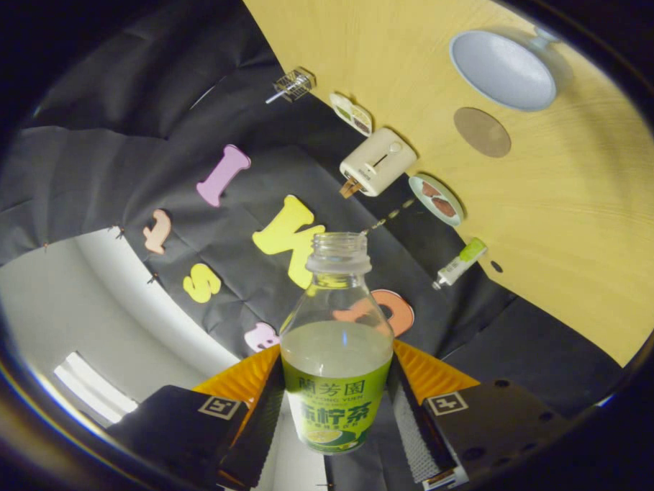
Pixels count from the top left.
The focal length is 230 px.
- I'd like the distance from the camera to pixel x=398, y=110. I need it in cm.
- About 44.2 cm.
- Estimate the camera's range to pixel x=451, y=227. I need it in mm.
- About 785 mm.
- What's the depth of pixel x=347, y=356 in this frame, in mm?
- About 91 mm.
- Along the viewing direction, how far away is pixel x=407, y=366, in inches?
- About 3.7 in.
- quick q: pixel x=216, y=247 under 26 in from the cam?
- No.
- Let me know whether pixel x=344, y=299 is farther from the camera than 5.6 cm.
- Yes.
